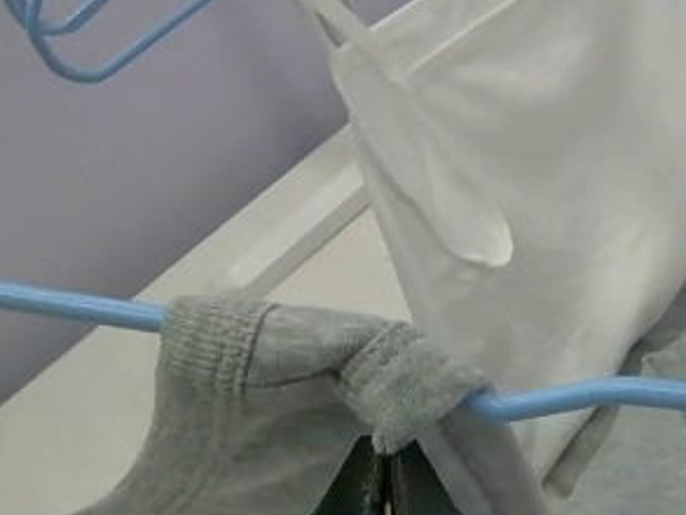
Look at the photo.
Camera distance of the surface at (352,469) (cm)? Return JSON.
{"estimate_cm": 12.6}
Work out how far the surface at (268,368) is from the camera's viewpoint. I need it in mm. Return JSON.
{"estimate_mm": 147}
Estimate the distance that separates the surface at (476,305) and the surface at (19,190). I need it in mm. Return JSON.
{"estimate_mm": 476}
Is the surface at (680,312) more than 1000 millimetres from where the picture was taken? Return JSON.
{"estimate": false}
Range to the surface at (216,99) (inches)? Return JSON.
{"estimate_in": 31.6}
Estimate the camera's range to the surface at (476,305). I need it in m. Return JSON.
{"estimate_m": 0.391}
